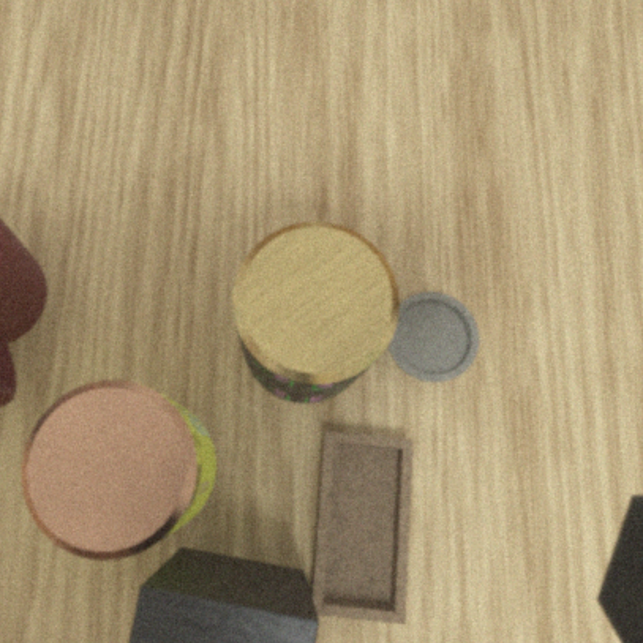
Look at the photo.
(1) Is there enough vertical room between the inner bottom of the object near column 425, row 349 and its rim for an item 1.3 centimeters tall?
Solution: No.
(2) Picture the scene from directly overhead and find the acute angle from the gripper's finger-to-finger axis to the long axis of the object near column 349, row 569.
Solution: 86°.
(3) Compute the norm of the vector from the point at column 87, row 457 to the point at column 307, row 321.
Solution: 10.9 centimeters.
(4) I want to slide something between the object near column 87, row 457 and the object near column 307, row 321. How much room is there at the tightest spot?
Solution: 4.0 centimeters.
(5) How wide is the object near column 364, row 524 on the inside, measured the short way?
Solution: 3.7 centimeters.
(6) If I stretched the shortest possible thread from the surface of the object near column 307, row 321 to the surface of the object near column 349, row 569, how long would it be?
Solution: 1.7 centimeters.
